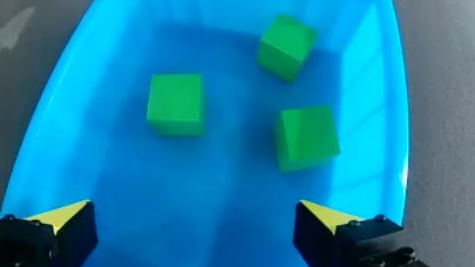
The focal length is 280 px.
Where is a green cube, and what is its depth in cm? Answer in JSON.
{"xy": [177, 98], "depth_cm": 15.4}
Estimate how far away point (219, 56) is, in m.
0.20
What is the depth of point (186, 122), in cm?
15.1
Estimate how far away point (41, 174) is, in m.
0.12
